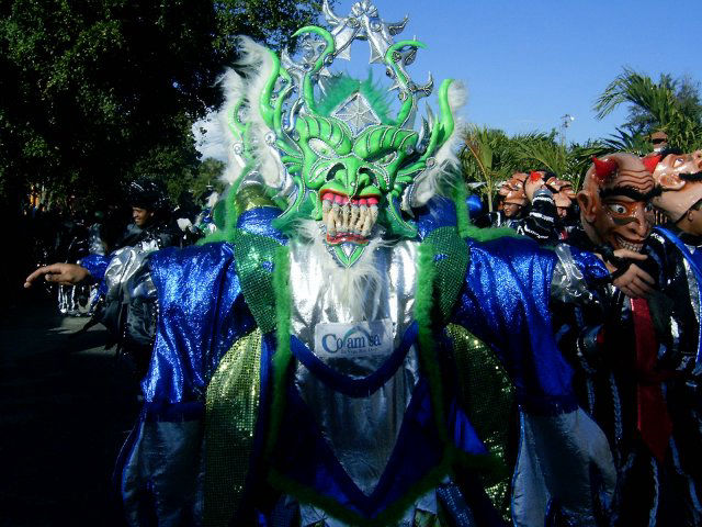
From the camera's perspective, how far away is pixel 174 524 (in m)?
2.35

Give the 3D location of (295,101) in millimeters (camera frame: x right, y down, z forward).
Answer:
(-191, -559, 2471)

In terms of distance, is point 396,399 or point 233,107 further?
point 233,107

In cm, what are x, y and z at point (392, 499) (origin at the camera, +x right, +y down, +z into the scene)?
(13, 76, 231)

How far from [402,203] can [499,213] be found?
18.6 feet

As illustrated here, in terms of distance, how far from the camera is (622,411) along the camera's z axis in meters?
2.90

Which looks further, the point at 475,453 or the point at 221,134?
the point at 221,134

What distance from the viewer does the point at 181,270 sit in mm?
2355

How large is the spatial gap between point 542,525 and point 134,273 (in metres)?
1.64

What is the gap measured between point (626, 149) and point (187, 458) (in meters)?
7.24

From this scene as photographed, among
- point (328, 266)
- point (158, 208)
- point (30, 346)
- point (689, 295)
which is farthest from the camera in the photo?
point (30, 346)

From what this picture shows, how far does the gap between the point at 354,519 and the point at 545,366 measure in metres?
0.80

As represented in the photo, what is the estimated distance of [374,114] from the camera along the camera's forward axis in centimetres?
247

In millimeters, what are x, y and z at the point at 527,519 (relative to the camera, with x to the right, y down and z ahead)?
(586, 853, 2381)

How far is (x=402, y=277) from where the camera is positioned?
235cm

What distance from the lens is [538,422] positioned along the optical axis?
2.42m

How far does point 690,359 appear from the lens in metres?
2.70

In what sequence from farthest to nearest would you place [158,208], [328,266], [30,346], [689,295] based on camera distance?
[30,346] > [158,208] > [689,295] > [328,266]

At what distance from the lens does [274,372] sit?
91.3 inches

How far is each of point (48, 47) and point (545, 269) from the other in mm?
10550

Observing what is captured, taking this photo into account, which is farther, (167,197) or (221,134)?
(167,197)

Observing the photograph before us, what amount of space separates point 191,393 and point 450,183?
1.20 m

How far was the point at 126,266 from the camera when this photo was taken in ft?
8.49
